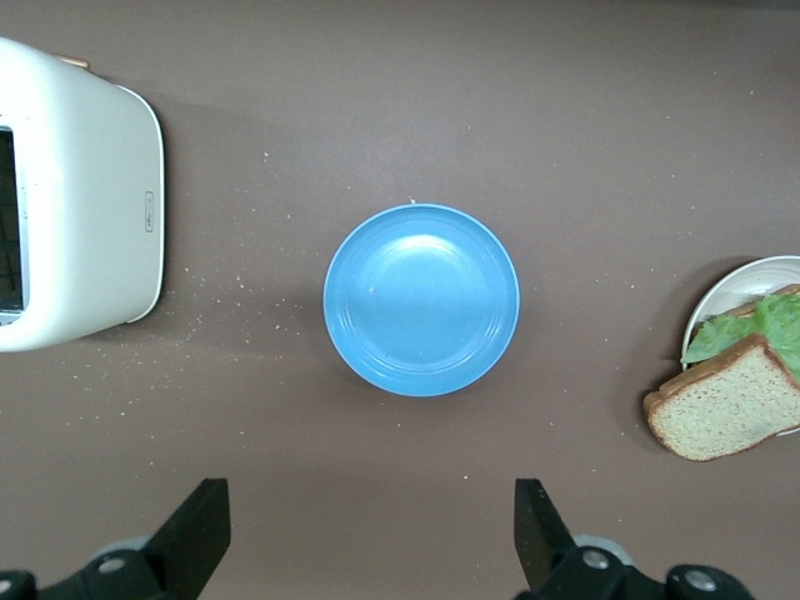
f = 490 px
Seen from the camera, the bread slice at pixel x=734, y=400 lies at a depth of 0.487 meters.
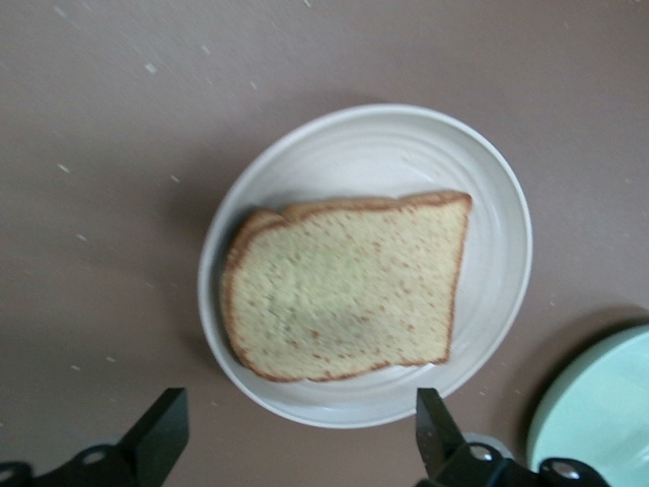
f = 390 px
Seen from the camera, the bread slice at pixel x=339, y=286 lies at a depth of 0.223 meters.
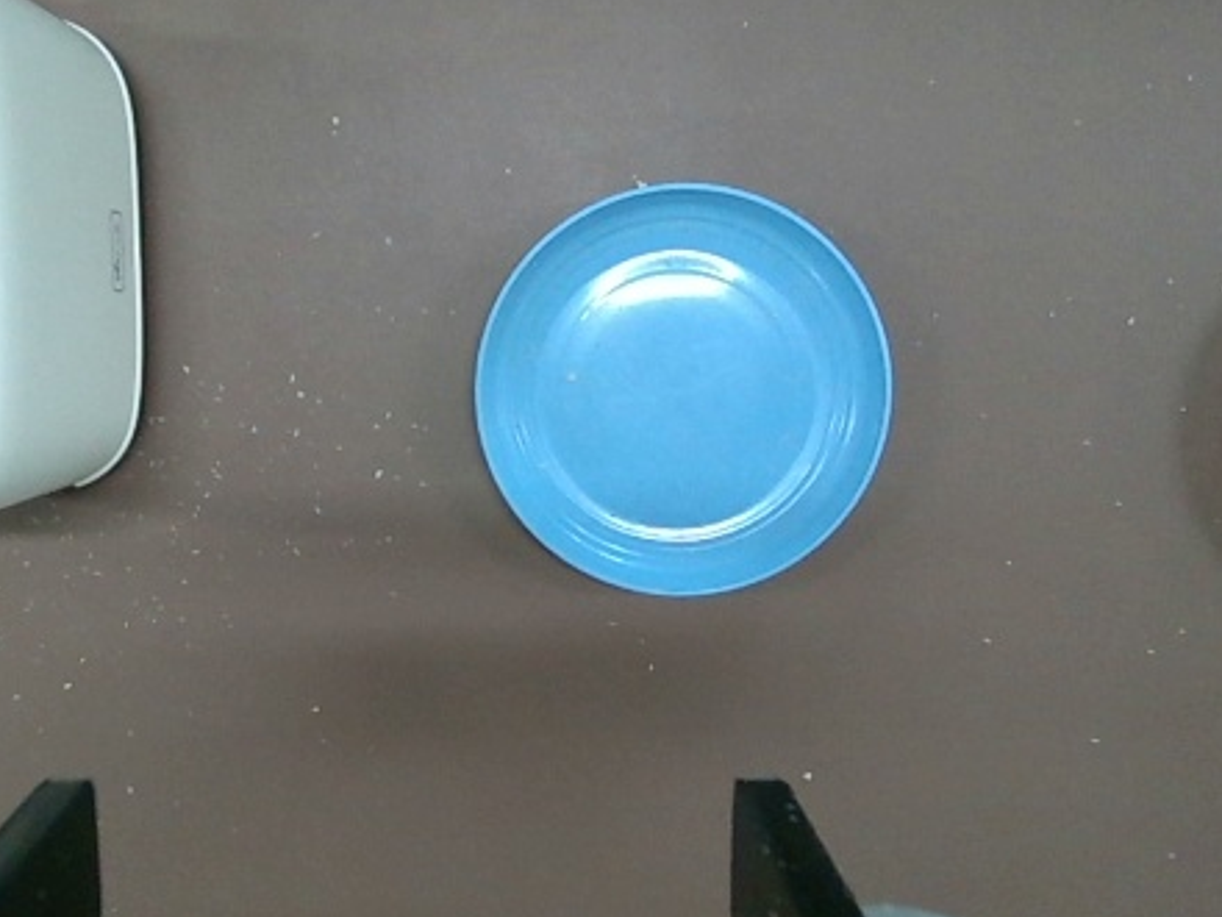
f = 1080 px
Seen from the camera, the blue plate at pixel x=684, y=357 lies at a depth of 0.531 meters.
